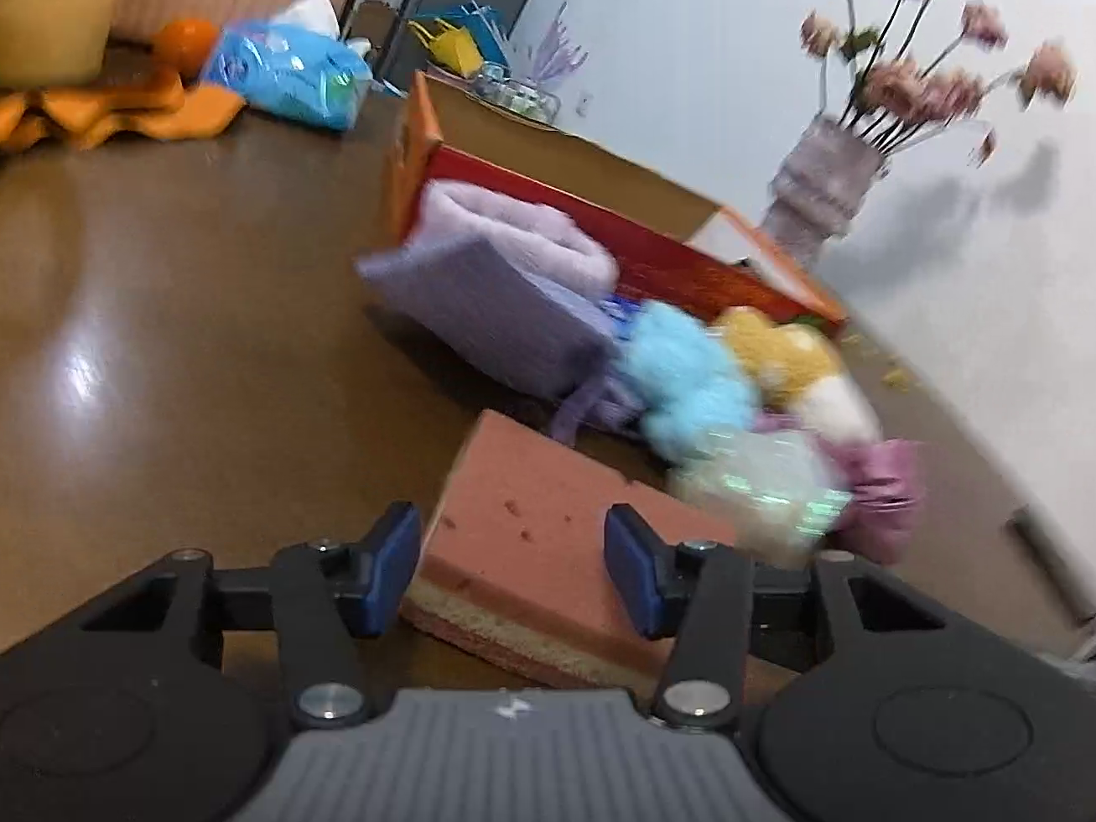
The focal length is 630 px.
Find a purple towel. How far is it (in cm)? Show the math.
Location: (521, 328)
Edges: (393, 250), (597, 373)
Size in the image = √((597 - 393)² + (373 - 250)²) = 238 px
Real size ≈ 9.9 cm
Distance = focal length × real size / size in the image = 630 × 9.9 / 238 = 26.2 cm
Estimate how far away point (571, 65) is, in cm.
218.8
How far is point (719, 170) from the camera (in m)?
1.352
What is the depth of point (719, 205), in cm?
60.3
